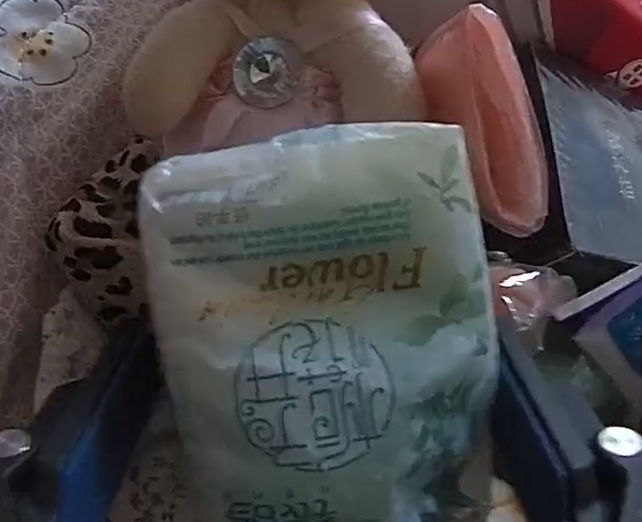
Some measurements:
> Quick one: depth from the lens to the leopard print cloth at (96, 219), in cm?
Close to 12.4 cm.
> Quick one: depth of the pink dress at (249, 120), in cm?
Close to 11.4 cm.
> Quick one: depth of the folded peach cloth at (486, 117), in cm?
Close to 10.3 cm.
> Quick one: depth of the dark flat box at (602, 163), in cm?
Close to 16.3 cm.
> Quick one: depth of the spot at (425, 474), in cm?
Close to 9.1 cm.
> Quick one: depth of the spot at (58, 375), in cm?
Close to 11.2 cm.
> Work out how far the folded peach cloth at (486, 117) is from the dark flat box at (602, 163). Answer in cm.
The distance is about 8.4 cm.
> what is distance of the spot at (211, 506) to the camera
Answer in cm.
About 8.9 cm.
